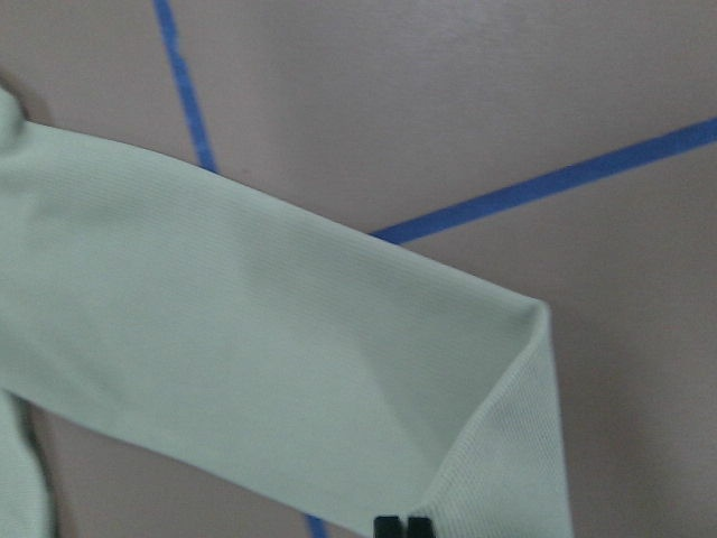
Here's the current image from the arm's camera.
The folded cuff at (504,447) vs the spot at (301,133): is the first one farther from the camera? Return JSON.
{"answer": false}
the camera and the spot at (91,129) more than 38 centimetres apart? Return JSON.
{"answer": false}
